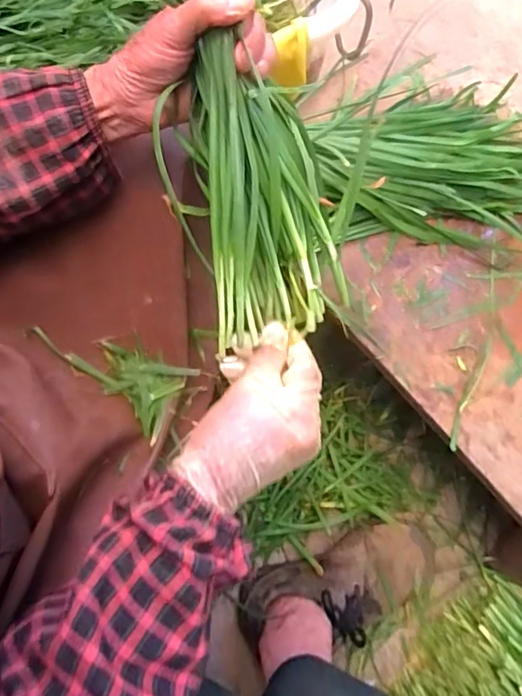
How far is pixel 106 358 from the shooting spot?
48.4 centimetres

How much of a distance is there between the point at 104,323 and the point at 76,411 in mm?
82

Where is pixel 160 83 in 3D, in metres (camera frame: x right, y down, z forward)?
(-0.074, -0.196, 0.334)

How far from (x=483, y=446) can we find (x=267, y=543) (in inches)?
14.04

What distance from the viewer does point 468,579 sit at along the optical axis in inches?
31.71

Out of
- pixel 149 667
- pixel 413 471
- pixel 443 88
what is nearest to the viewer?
pixel 149 667

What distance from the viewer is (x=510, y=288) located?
584 mm

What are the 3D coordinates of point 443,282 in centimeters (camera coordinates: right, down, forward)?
(20.7, -8.9, 58.4)

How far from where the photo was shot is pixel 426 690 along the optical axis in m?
0.742

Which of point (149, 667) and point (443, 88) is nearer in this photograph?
point (149, 667)

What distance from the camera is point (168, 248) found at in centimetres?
45.9

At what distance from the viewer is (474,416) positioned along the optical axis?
560 millimetres

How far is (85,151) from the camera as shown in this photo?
35.6 centimetres

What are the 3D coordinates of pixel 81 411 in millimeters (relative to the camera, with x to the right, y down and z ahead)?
(-149, 39, 447)

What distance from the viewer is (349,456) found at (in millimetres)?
798

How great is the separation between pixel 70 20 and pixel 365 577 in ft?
2.750

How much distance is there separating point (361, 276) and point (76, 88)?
358 millimetres

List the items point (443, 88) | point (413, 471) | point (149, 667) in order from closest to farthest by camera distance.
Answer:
1. point (149, 667)
2. point (443, 88)
3. point (413, 471)

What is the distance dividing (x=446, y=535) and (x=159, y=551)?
0.584 metres

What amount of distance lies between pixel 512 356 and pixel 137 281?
0.402 m

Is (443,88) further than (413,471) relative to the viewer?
No

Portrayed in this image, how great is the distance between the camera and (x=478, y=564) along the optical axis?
80.6 centimetres
